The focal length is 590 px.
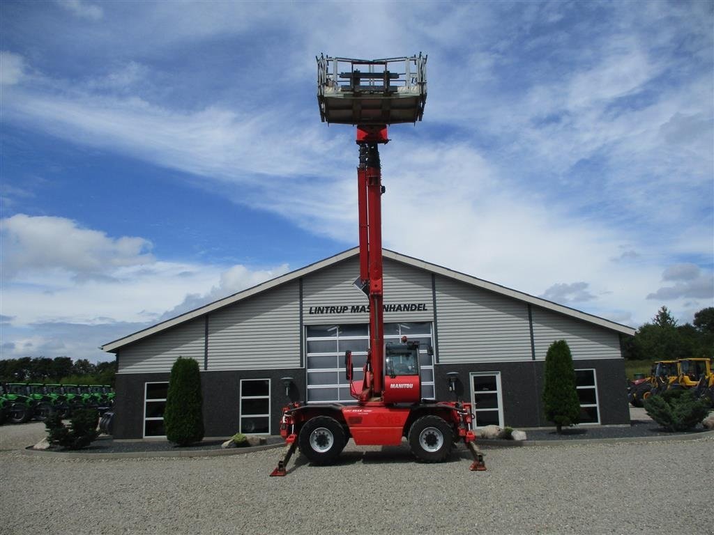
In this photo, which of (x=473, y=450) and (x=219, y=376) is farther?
(x=219, y=376)

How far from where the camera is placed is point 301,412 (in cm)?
1357

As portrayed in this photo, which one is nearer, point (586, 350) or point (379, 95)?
point (379, 95)

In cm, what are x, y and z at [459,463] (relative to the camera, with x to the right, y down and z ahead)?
(221, 422, 1270)

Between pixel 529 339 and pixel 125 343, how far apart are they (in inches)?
531

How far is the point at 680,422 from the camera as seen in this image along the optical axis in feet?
52.4

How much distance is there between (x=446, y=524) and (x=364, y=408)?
5.84 metres

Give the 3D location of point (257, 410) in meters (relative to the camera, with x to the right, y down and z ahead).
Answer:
(-3.30, 4.77, 19.64)

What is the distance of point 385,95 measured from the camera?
12.2 meters

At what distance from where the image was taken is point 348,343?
20.1m

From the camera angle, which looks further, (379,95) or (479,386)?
(479,386)

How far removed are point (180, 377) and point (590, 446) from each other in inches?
440

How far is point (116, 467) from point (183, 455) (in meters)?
1.88

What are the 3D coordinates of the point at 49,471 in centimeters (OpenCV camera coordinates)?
(-698, 462, 1338)

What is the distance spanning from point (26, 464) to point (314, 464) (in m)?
7.32

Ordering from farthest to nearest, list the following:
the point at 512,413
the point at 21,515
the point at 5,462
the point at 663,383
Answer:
the point at 663,383 > the point at 512,413 > the point at 5,462 > the point at 21,515

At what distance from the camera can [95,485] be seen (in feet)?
36.7

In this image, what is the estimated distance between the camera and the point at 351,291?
66.4 ft

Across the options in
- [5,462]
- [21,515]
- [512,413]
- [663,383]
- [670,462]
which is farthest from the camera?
[663,383]

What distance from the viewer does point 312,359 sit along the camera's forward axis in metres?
20.0

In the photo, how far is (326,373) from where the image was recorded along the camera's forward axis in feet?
65.3

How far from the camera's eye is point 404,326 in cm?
2016

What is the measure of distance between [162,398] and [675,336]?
56680 millimetres
